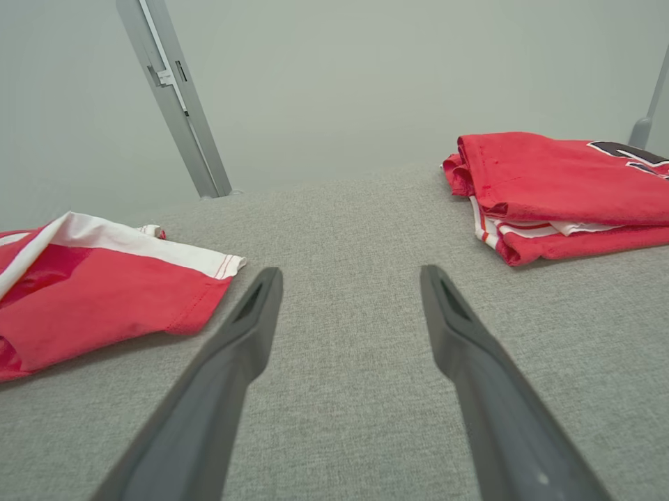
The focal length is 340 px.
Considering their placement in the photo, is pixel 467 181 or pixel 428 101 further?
pixel 428 101

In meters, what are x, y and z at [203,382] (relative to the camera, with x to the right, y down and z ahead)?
(-0.026, 0.026, 0.068)

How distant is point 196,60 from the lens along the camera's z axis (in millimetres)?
609

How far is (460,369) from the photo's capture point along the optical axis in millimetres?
79

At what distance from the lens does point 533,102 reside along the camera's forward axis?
0.698m

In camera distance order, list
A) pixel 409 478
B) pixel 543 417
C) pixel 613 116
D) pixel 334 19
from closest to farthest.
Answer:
pixel 543 417 → pixel 409 478 → pixel 334 19 → pixel 613 116

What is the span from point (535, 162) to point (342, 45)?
0.452 meters

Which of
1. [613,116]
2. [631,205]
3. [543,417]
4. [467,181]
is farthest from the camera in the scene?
[613,116]

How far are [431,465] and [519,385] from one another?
10.7 centimetres

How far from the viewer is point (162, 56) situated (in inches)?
23.69

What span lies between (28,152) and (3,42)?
0.658 feet

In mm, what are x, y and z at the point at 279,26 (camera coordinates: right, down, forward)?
(-96, -389, 588)

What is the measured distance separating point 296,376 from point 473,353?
136 mm

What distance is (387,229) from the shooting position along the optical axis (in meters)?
0.296

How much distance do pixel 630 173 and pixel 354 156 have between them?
1.703 feet

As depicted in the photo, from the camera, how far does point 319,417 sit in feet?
0.571

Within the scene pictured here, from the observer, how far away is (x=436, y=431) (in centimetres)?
16.1

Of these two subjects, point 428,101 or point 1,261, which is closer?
point 1,261

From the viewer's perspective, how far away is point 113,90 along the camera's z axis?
0.625 m

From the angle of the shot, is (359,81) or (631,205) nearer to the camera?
(631,205)

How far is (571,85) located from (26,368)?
3.038 feet

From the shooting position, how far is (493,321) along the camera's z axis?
20.2 centimetres

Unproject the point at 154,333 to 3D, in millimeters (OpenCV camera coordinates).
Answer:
(-122, 57, 233)
